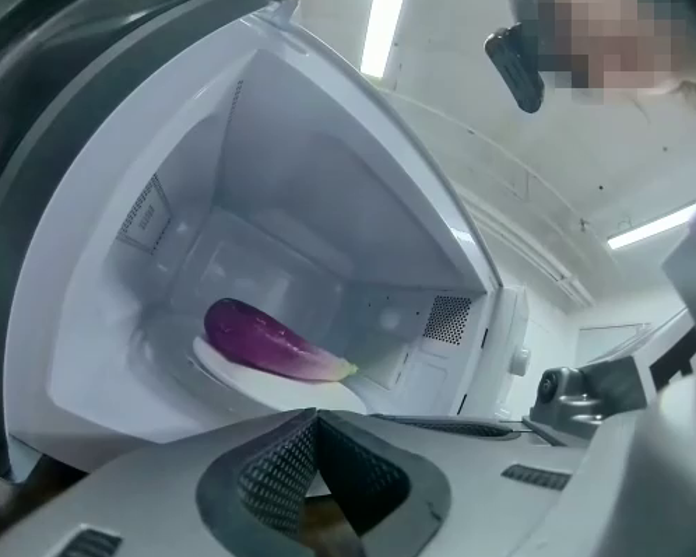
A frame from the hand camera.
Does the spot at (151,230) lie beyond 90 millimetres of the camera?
yes
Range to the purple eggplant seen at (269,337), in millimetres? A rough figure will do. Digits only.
150
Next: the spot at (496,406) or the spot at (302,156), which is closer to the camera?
spot at (302,156)
